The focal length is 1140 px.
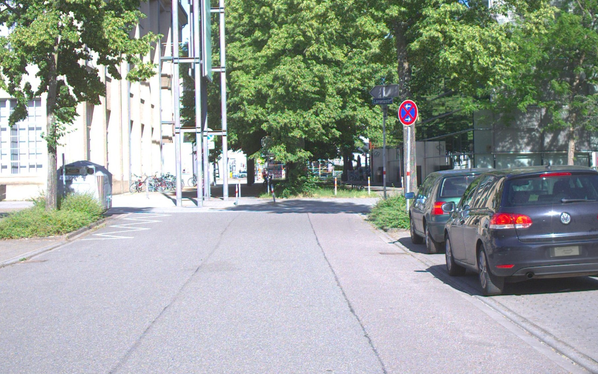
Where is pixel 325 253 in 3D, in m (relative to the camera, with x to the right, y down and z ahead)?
(0.48, 1.20, 20.52)

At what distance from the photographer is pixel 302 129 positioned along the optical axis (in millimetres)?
49395

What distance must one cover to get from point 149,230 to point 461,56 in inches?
347

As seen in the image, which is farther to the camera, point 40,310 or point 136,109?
point 136,109

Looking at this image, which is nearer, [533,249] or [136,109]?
[533,249]

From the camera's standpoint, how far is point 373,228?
2752cm

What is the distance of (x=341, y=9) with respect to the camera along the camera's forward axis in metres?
27.2

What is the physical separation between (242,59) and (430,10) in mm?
23511

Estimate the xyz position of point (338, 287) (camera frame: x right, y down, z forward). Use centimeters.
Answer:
(52, 130, 1488)

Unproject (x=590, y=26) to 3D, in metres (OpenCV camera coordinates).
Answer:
(11.18, -6.11, 43.81)

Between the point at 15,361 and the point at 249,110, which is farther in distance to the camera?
the point at 249,110

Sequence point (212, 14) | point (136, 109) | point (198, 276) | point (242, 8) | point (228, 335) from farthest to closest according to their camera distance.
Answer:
point (136, 109) → point (242, 8) → point (212, 14) → point (198, 276) → point (228, 335)

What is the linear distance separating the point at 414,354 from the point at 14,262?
12.3 metres

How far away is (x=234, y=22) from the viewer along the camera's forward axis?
50.5 m

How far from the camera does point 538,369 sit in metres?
8.79

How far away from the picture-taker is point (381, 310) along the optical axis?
12.3m

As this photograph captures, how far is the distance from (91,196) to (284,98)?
2021 centimetres

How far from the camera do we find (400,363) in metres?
9.00

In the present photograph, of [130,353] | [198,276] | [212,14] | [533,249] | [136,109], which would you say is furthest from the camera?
[136,109]

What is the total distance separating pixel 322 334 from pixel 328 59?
4099 centimetres

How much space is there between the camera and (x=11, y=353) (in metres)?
9.73

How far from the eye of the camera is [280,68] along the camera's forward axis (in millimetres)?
50301

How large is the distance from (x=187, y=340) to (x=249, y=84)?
40312 millimetres
